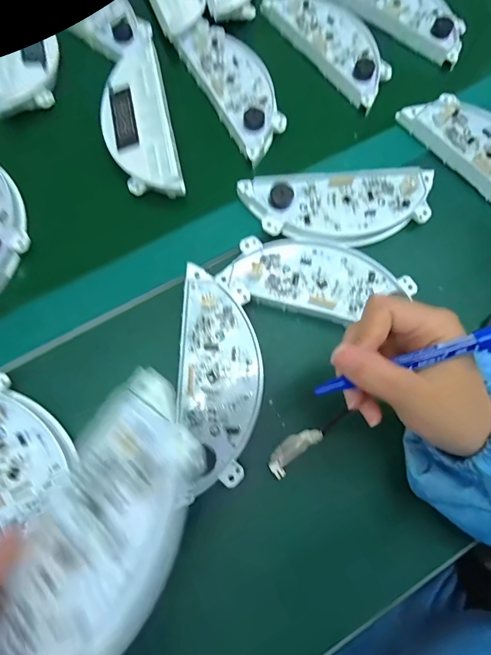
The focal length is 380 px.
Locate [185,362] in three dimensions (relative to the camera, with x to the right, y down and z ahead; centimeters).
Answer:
(-4.7, 2.7, 29.4)

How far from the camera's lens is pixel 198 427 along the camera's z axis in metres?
0.284

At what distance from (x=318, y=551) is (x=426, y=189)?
13.22 inches

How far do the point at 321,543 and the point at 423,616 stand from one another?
0.138 m

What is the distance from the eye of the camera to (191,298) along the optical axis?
0.306m

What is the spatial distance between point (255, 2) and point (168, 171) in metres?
0.266

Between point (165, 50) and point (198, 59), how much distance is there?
0.218 ft

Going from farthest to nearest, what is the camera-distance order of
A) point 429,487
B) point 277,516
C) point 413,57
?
point 413,57
point 277,516
point 429,487

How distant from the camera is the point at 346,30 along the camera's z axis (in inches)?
16.71

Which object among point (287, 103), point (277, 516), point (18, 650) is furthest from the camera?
point (287, 103)

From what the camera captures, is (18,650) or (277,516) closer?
(18,650)

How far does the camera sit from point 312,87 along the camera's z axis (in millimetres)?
481

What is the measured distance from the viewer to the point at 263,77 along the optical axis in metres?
0.402

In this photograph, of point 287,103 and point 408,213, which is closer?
point 408,213

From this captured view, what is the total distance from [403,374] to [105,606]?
0.178 metres

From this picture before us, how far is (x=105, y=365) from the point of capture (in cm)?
46.3

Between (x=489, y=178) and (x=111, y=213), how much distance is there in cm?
43.8

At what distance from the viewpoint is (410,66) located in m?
0.440

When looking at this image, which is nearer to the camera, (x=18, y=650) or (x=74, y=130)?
(x=18, y=650)

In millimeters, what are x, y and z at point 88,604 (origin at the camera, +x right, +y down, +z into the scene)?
(-69, 122, 168)

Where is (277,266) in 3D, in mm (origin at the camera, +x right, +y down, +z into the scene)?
(27, -52, 326)

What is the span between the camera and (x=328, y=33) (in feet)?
1.393

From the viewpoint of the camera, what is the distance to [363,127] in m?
0.493
